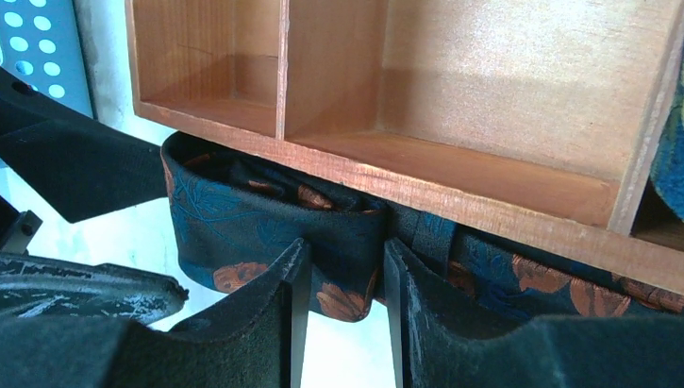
The surface at (x=613, y=278) nearer to the lens than the surface at (x=470, y=348)? Return a boolean. False
between the surface at (x=296, y=175) and the surface at (x=151, y=206) which is further from camera The surface at (x=151, y=206)
Give me the depth of the surface at (x=264, y=121). Approximately 0.146 metres
